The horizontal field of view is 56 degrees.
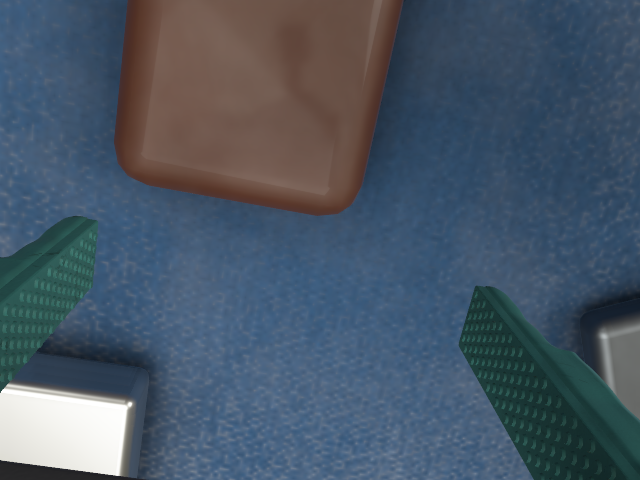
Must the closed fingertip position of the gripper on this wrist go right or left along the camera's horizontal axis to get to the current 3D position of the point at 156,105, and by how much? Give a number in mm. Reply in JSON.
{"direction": "left", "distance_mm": 53}

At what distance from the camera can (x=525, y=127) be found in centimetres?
29.2

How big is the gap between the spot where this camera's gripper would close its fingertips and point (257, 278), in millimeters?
104

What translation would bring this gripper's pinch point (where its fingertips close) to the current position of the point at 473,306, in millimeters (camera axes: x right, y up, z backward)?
(64, -7, 0)

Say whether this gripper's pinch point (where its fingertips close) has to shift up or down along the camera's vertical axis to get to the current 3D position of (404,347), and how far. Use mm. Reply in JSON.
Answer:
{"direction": "down", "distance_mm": 42}

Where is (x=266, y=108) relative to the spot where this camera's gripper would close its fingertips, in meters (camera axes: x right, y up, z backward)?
(-0.010, 0.068, -0.033)

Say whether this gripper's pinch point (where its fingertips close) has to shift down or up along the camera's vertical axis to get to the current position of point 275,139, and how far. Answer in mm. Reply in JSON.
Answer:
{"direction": "up", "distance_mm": 56}

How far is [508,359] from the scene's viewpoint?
17.3cm

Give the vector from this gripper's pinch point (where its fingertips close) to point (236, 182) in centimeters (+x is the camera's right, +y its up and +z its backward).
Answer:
(-2.3, 4.0, -4.3)

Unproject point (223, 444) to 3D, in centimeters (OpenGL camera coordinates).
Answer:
(-5.4, -11.5, -33.8)

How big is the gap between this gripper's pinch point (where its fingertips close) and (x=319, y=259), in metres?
0.101

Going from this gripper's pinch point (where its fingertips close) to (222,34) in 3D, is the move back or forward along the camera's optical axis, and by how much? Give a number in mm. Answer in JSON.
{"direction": "forward", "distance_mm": 24}

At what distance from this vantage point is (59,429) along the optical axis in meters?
0.291

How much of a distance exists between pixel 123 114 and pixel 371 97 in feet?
0.332

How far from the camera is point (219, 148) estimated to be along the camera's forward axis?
0.244 meters

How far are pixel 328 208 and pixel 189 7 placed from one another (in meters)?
0.097

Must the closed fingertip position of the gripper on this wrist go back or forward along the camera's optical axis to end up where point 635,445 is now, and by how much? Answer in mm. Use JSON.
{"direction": "back", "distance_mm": 83}

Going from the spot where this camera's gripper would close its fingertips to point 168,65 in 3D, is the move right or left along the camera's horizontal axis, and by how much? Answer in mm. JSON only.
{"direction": "left", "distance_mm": 47}

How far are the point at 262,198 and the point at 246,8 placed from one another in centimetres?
7.6

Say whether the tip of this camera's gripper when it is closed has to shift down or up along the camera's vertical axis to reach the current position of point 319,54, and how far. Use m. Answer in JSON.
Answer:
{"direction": "up", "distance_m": 0.088}
